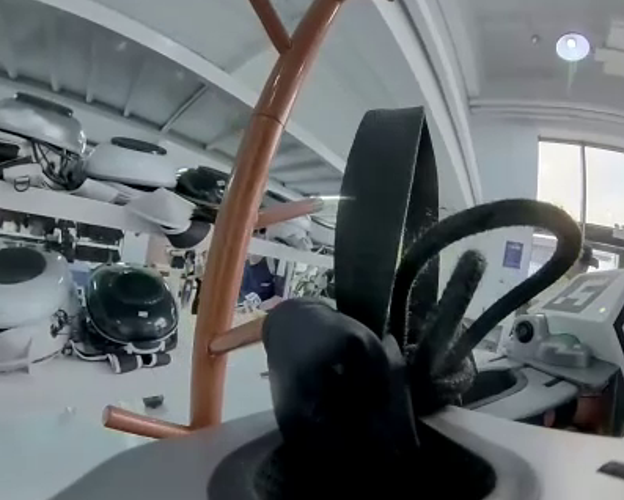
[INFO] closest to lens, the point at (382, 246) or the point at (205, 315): The point at (382, 246)
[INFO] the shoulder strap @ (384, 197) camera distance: 0.087 m
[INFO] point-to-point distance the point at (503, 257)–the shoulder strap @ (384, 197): 4.760 m
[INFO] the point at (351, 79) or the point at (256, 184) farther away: The point at (351, 79)
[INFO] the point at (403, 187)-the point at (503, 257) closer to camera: The point at (403, 187)
